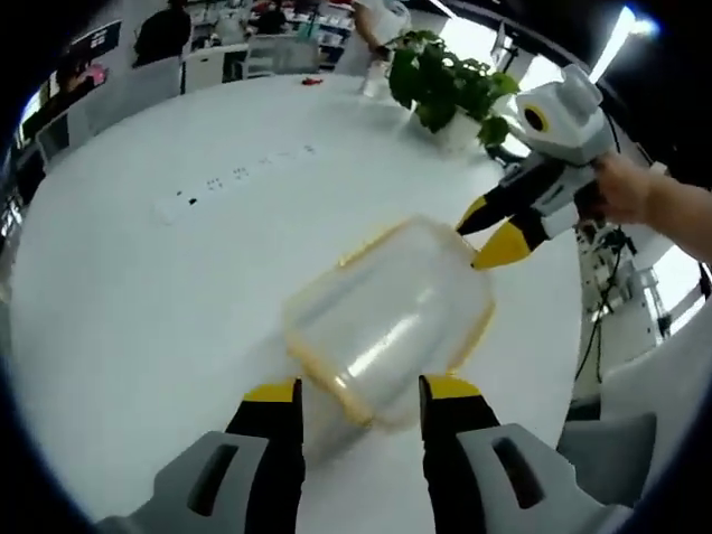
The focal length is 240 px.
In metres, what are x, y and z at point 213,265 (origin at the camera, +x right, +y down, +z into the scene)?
(-0.141, -0.001, 0.206)

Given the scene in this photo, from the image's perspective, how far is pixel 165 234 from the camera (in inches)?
8.11

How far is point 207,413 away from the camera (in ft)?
0.440

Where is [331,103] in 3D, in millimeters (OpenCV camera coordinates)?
(-67, -436, 525)

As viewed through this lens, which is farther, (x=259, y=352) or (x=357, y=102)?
(x=357, y=102)

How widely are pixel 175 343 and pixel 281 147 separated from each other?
1.070 ft

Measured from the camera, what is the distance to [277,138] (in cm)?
35.8

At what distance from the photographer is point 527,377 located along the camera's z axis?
0.219 metres

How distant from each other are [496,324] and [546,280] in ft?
0.685

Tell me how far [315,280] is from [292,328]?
2.11 inches

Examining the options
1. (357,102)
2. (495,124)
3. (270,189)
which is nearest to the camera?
(270,189)

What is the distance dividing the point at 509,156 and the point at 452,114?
1.043 ft

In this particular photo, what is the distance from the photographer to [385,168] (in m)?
0.378

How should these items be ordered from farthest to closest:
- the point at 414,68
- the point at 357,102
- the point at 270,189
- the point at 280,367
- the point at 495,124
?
the point at 357,102, the point at 495,124, the point at 414,68, the point at 270,189, the point at 280,367

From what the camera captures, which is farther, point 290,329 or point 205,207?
point 205,207

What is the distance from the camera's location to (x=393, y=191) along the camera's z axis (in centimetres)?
34.2

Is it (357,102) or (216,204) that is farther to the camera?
(357,102)

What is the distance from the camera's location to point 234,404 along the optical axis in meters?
0.146

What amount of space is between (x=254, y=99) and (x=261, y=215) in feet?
1.507

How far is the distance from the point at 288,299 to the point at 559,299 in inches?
18.05

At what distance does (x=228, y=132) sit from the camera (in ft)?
1.129

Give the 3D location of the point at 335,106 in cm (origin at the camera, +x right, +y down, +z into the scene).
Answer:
(-5.6, -41.3, 51.2)

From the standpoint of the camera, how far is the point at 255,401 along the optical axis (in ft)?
0.264
